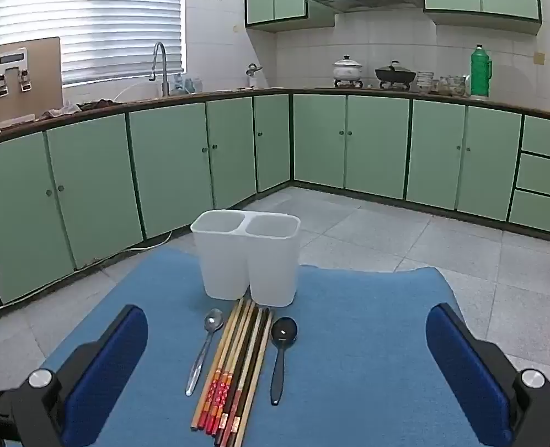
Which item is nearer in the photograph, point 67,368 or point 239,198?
point 67,368

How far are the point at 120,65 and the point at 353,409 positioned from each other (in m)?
2.274

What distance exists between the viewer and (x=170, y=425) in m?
0.304

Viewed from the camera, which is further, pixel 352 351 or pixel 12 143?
pixel 12 143

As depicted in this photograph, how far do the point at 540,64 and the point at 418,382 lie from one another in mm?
2554

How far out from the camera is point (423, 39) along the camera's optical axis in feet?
7.088

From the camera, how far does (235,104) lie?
2.030m

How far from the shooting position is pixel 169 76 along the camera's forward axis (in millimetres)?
2165

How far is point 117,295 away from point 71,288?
45.31 inches

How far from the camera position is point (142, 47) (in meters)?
1.967

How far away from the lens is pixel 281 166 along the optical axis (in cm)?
259.1

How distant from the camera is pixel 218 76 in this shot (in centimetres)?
253.0

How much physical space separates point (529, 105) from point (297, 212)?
6.268ft

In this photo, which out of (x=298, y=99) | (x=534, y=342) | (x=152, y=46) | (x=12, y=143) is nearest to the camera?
(x=534, y=342)

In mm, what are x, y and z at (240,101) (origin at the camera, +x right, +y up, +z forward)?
(-223, 776, 2065)

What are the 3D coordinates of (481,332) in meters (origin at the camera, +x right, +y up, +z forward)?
(0.772, -0.418, 1.057)

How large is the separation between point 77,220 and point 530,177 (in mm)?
2490

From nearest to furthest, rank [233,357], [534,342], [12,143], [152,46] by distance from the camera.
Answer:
[233,357]
[534,342]
[12,143]
[152,46]

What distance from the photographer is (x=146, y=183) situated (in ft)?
5.506

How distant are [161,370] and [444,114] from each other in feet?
6.753

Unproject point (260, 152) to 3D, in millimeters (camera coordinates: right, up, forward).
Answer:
(-106, 501, 2346)

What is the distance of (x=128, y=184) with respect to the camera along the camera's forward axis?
160.0cm

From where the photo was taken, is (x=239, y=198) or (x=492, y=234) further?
(x=239, y=198)
